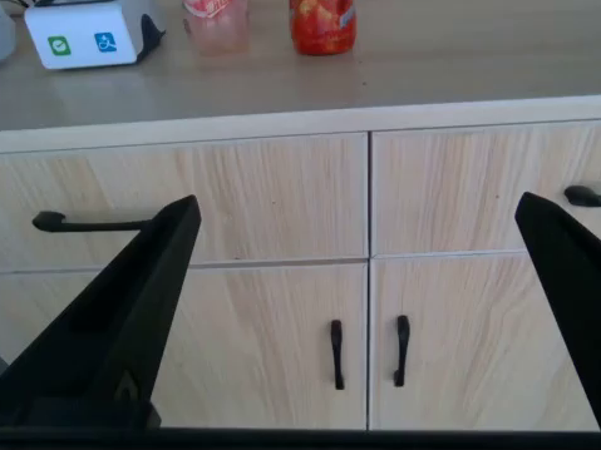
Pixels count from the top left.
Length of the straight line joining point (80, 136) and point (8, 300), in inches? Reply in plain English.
The straight-line distance between point (80, 136) and point (8, 300) is 9.8 inches.
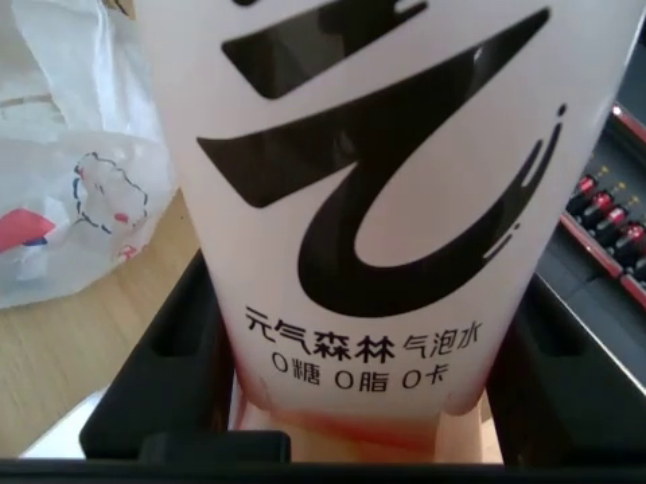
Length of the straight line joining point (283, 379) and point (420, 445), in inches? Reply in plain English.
The straight-line distance between point (283, 379) and point (420, 445) is 1.3 inches.
